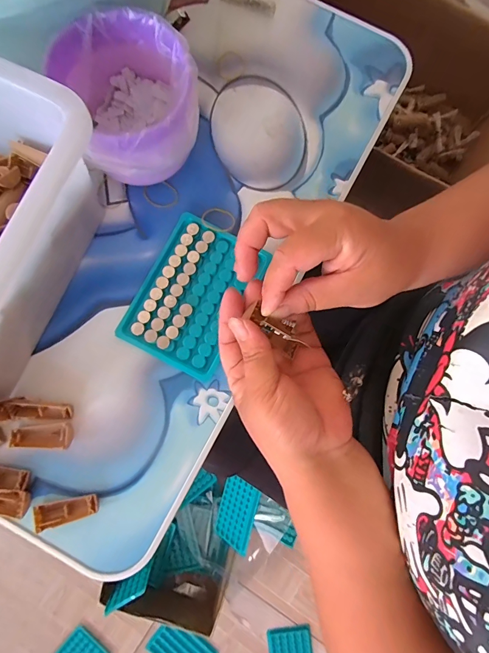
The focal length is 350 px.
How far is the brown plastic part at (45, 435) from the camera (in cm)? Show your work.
Endpoints: (10, 435), (73, 435)
True span: about 5.4 cm
Apparent span = 73 - 10 = 63 px
Depth = focal length * true span / apparent span = 350 * 5.4 / 63 = 30.0 cm
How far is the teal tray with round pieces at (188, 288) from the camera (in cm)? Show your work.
Endpoints: (228, 232), (160, 360)
True span: about 13.1 cm
Apparent span = sqrt((228 - 160)^2 + (360 - 232)^2) = 145 px
Depth = focal length * true span / apparent span = 350 * 13.1 / 145 = 31.6 cm
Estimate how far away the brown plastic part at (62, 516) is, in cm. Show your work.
Endpoints: (33, 521), (98, 500)
True span: about 5.6 cm
Apparent span = sqrt((98 - 33)^2 + (521 - 500)^2) = 68 px
Depth = focal length * true span / apparent span = 350 * 5.6 / 68 = 28.8 cm
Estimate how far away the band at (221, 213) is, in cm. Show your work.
Endpoints: (202, 214), (235, 225)
True span: about 3.2 cm
Apparent span = sqrt((235 - 202)^2 + (225 - 214)^2) = 35 px
Depth = focal length * true span / apparent span = 350 * 3.2 / 35 = 32.0 cm
